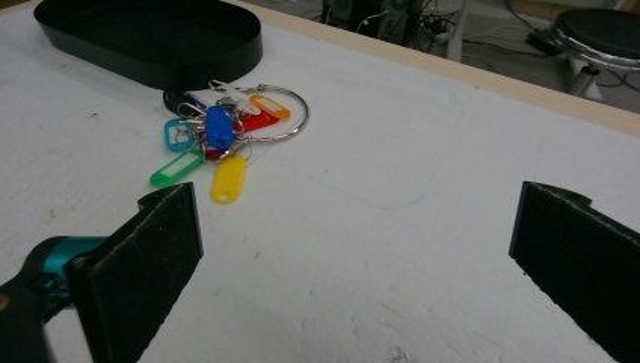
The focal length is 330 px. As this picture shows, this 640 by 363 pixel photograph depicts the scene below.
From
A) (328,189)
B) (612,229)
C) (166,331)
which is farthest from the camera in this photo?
(328,189)

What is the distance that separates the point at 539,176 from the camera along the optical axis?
268 millimetres

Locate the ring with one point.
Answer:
[305,114]

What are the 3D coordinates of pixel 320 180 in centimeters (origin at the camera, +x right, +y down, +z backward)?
(0.1, 0.0, -25.8)

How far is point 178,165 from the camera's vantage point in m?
0.263

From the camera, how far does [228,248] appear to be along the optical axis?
21.6 cm

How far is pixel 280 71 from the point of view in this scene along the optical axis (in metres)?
0.364

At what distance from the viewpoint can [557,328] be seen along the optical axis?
187 millimetres

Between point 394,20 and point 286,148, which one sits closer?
point 286,148

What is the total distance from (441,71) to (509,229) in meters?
0.222

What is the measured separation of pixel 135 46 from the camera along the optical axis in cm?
39.3

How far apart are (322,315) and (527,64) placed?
2.002 meters

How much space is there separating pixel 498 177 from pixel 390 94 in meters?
0.135

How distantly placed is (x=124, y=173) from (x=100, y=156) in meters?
0.033

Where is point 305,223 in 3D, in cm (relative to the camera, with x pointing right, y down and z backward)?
(-1.0, 2.9, -23.1)

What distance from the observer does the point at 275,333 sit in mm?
182

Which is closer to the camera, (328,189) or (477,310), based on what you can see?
(477,310)

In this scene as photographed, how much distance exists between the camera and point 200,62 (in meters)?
0.316
